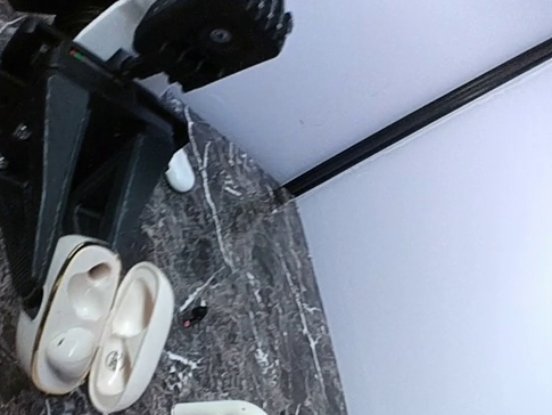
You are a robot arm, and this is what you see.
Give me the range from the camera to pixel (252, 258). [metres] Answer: Approximately 0.561 m.
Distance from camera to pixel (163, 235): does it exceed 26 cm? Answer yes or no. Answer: yes
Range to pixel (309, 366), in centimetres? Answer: Approximately 55.4 cm.
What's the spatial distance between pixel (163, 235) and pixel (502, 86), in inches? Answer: ~30.2 in
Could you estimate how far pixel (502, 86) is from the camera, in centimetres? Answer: The depth is 74.1 cm.
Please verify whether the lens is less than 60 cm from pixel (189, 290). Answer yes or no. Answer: yes
